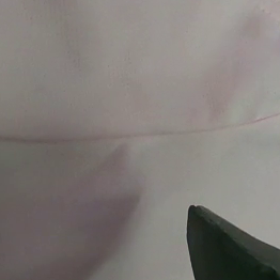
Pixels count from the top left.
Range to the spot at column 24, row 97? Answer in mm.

147 mm

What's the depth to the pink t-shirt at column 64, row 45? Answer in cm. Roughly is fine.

15 cm

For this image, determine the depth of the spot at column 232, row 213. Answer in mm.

215 mm

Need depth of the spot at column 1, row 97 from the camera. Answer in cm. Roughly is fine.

14 cm

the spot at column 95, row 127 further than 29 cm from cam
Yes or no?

no

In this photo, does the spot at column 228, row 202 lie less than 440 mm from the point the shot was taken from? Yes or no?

yes

